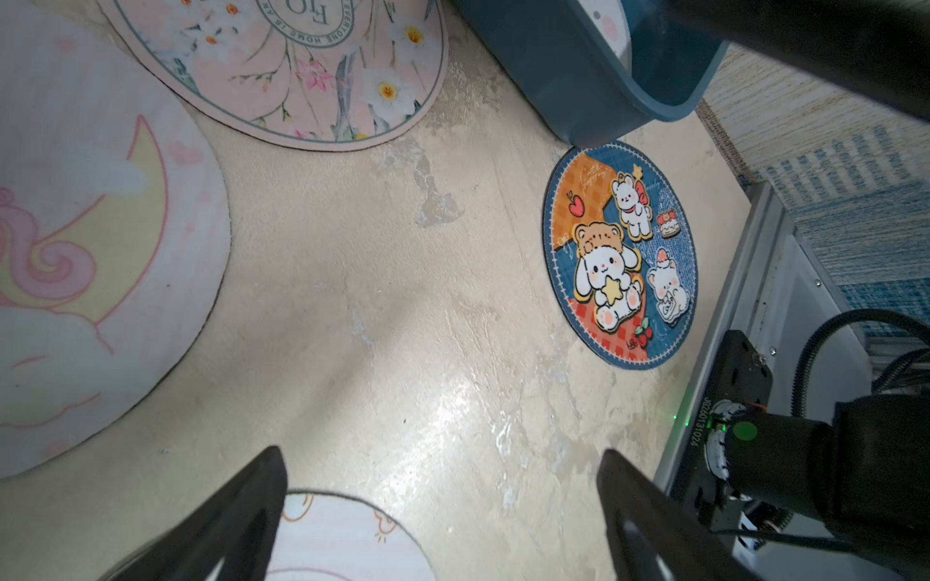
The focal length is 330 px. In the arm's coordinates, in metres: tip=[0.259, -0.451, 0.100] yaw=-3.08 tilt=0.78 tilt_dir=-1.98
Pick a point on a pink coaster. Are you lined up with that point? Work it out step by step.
Pink coaster: pixel (321, 75)
Going straight down, the gripper lands at: (386, 419)
Offset right in the picture ~ -0.045 m
Offset up in the picture ~ 0.170 m
Picture right, in the arm's axes = (cos(yaw), sin(yaw)) = (cos(-3.08), sin(-3.08)) = (-0.998, -0.062)
Picture up, in the arm's axes = (-sin(yaw), cos(yaw)) = (0.062, -0.998)
Move = offset right * picture right + offset up * picture up = -0.045 * (-0.998, -0.062) + 0.170 * (0.062, -0.998) = (0.055, -0.167) m
Target = tip + move = (0.259, -0.451) + (0.055, -0.167) = (0.314, -0.618) m
Length of the move = sqrt(0.055**2 + (-0.167)**2) = 0.176 m
Lined up (within 0.02 m)? 0.176 >= 0.02, so no
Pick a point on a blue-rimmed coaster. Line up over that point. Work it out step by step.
Blue-rimmed coaster: pixel (621, 259)
Going straight down, the gripper lands at: (386, 419)
Offset right in the picture ~ 0.185 m
Offset up in the picture ~ 0.100 m
Picture right, in the arm's axes = (cos(yaw), sin(yaw)) = (cos(-3.08), sin(-3.08)) = (-0.998, -0.062)
Picture up, in the arm's axes = (-sin(yaw), cos(yaw)) = (0.062, -0.998)
Move = offset right * picture right + offset up * picture up = 0.185 * (-0.998, -0.062) + 0.100 * (0.062, -0.998) = (-0.178, -0.111) m
Target = tip + move = (0.259, -0.451) + (-0.178, -0.111) = (0.081, -0.562) m
Length of the move = sqrt((-0.178)**2 + (-0.111)**2) = 0.210 m
Already lined up (within 0.02 m)? 0.210 >= 0.02, so no
